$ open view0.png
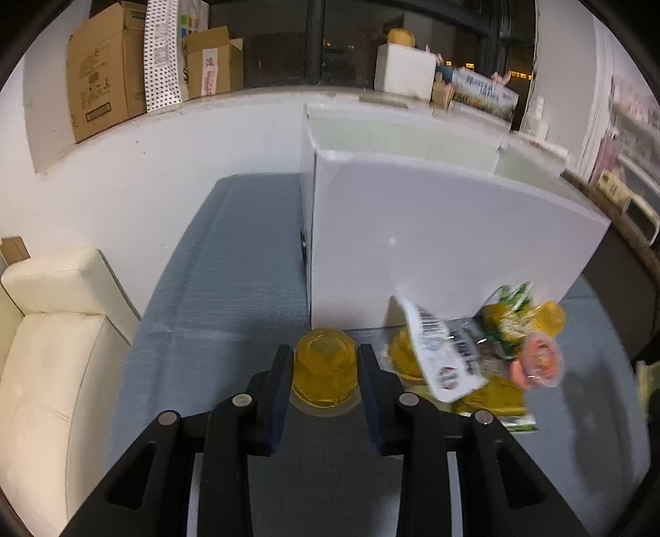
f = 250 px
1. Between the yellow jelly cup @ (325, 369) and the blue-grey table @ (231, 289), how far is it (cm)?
11.9 centimeters.
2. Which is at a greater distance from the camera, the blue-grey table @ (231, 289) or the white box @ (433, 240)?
The blue-grey table.
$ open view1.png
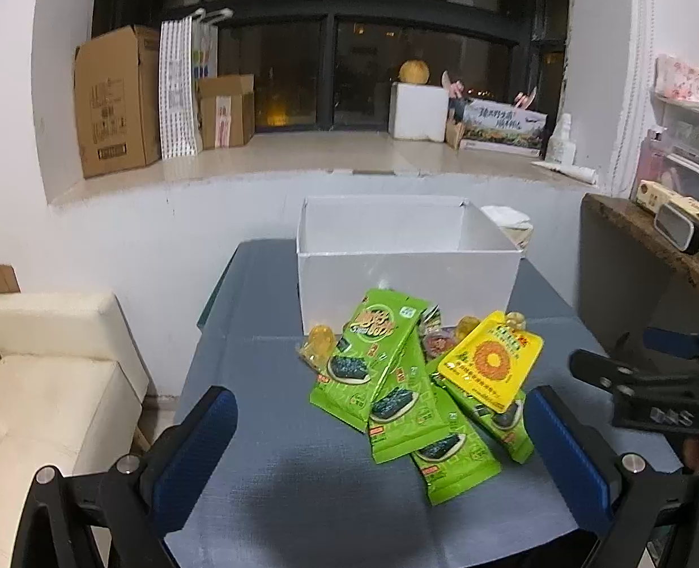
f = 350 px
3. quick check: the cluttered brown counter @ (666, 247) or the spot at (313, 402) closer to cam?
The spot at (313, 402).
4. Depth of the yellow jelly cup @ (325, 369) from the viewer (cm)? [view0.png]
11.2 centimeters.
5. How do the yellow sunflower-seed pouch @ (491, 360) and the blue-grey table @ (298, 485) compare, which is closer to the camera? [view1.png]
The blue-grey table.
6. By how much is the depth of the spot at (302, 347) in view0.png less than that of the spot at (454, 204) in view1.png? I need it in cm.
45.9 centimeters.
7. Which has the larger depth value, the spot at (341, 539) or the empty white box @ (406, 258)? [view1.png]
The empty white box @ (406, 258).
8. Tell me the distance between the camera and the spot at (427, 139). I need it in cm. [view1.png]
100.5 centimeters.
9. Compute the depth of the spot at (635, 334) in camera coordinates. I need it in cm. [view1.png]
110.2 centimeters.
